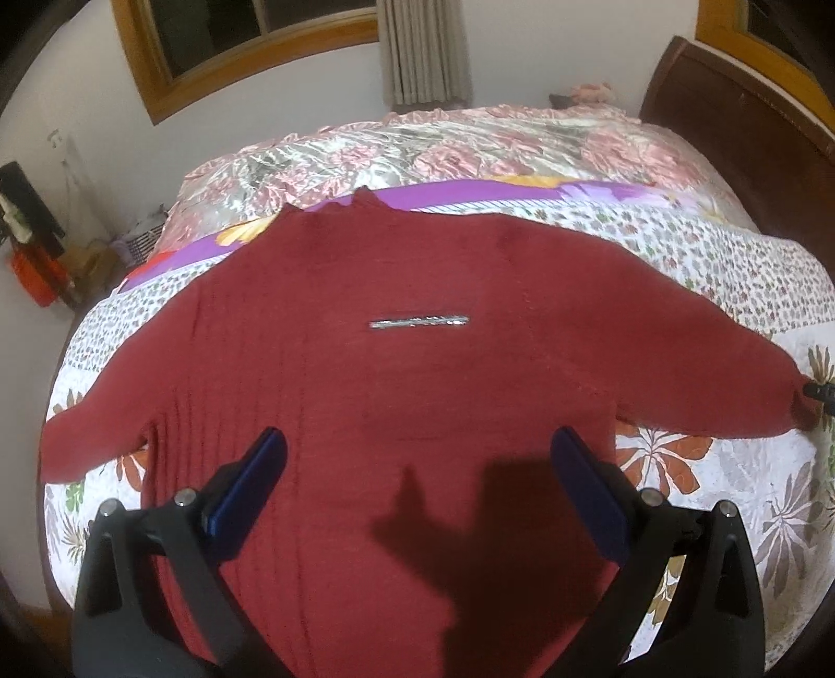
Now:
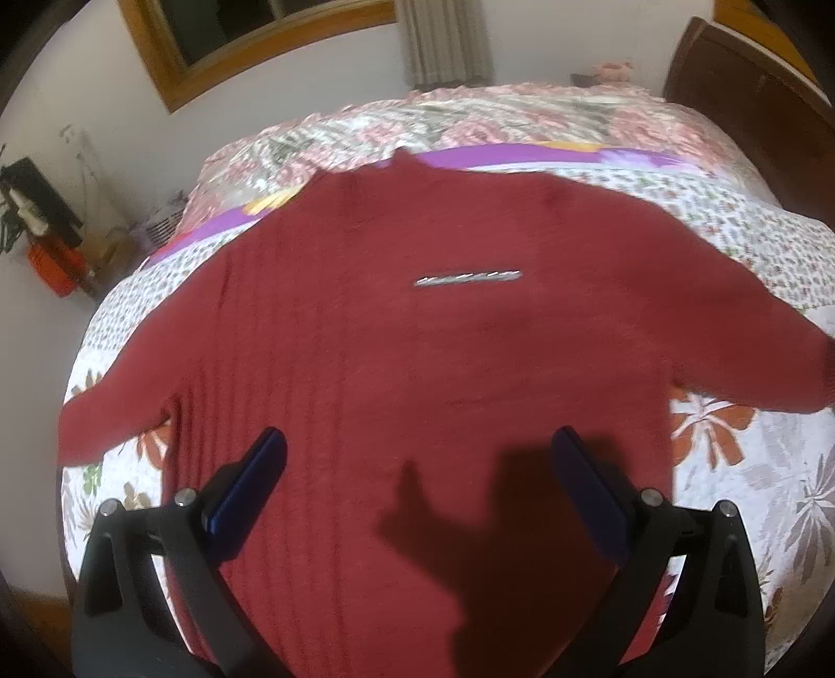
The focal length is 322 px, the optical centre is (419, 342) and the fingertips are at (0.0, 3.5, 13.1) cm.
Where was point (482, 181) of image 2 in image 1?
[439, 223]
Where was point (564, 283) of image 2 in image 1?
[512, 326]
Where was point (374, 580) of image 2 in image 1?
[334, 597]
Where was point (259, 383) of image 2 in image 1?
[228, 414]
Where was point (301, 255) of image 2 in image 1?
[266, 293]
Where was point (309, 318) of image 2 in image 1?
[273, 355]
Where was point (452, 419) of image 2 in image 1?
[401, 455]
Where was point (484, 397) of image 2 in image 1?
[432, 435]
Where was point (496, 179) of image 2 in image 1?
[452, 220]
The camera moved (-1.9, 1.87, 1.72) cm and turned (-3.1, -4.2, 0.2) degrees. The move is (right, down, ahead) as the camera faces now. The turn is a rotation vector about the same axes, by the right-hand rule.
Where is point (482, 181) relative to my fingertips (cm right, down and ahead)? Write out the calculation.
Same point in image 1: (439, 223)
Lens distortion: too large to triangulate
Depth by eye ≈ 26.3 cm
Right of the camera ≈ 5.8 cm
Down from the camera ≈ -14.7 cm
Offset = (right, down, depth) - fingertips = (5.8, -14.7, 26.3) - (0.0, 3.5, 13.1) = (5.8, -18.2, 13.2) cm
Would closing now pinch that exact spot? no
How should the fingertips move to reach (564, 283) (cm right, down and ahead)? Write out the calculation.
Same point in image 1: (512, 326)
Lens distortion: too large to triangulate
Depth by eye ≈ 22.7 cm
Right of the camera ≈ 11.2 cm
Down from the camera ≈ -4.5 cm
Offset = (right, down, depth) - fingertips = (11.2, -4.5, 22.7) - (0.0, 3.5, 13.1) = (11.2, -8.0, 9.6) cm
Would closing now pinch that exact spot? no
